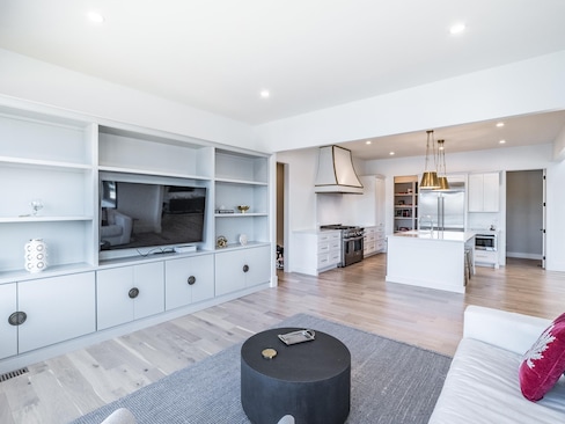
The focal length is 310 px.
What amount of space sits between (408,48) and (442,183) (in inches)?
142

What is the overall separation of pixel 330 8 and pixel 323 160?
15.5 ft

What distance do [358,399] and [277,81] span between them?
3.12 m

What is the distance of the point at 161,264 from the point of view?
3.50 meters

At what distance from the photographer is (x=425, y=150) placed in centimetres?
744

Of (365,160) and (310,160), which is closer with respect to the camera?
(310,160)

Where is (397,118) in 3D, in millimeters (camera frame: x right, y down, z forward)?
(1390, -1137, 3789)

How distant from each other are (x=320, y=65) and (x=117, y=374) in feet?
10.9

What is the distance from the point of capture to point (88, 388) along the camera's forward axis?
7.35 feet

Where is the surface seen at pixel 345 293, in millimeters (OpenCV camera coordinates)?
(966, 1267, 4840)

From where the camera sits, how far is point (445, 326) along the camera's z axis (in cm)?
355

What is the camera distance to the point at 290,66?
10.2 feet

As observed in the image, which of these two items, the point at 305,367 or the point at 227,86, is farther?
the point at 227,86

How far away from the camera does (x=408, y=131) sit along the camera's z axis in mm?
3743

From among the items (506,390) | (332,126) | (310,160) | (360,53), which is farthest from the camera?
(310,160)

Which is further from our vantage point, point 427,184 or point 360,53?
point 427,184

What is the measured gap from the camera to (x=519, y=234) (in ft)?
27.6

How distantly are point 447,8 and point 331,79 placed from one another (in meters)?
1.36

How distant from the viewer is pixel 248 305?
4.20 meters

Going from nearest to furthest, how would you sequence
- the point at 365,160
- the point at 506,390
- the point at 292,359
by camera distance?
1. the point at 506,390
2. the point at 292,359
3. the point at 365,160

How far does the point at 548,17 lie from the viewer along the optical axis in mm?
2363

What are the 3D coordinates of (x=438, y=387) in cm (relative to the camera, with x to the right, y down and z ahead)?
(114, 129, 234)

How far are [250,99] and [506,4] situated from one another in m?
2.69
